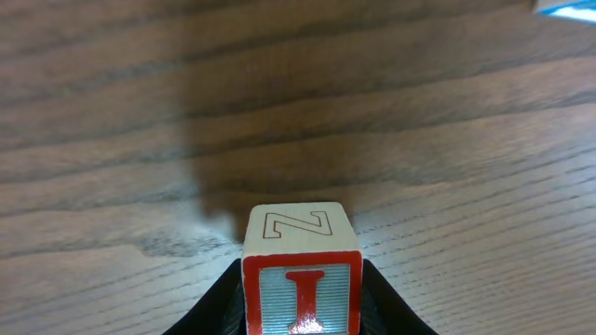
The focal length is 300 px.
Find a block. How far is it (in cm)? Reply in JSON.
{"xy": [303, 251], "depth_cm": 7.3}
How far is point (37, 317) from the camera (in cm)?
11.0
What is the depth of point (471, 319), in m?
0.123
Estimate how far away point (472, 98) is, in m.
0.094
